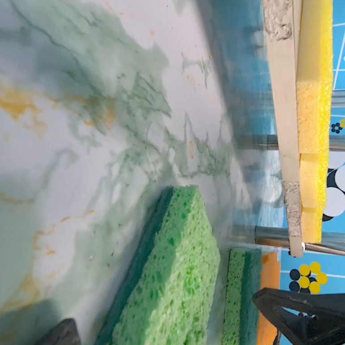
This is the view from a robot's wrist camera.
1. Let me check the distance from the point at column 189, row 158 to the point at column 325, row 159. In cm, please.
12.5 centimetres.
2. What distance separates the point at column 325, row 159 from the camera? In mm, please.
238 millimetres.
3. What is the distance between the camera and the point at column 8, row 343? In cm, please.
9.1 centimetres.
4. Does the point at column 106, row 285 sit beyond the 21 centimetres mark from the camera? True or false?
False.
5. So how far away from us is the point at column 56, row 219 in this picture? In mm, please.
103 millimetres.
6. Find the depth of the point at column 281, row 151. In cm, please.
22.7 centimetres.
